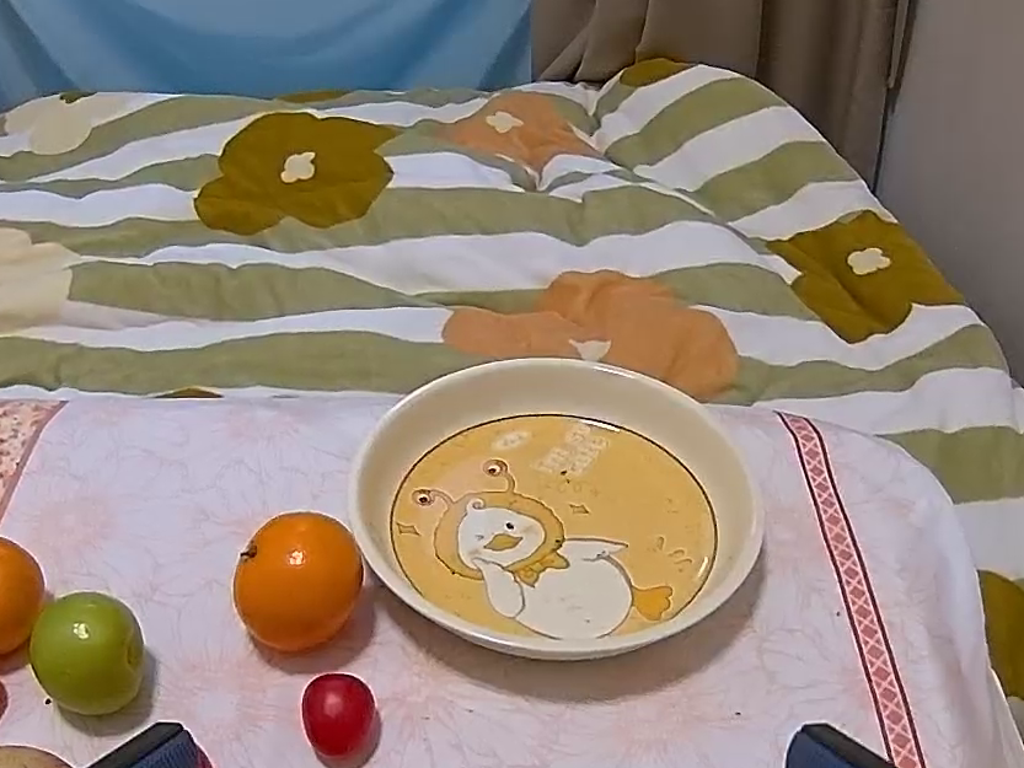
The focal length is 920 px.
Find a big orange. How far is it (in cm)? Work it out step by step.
Position in the image: (298, 583)
Opposite edges: (298, 513), (298, 651)
Size in pixels = 651 - 513 = 138 px
True size ~ 6.0 cm
Depth = focal length * true size / size in pixels = 920 * 6.0 / 138 = 40.0 cm
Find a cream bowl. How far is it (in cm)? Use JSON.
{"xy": [516, 388], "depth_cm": 50.8}
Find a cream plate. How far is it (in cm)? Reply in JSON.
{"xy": [543, 505], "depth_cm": 46.6}
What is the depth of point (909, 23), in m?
1.255
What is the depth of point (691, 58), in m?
1.265
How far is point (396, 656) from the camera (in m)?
0.406
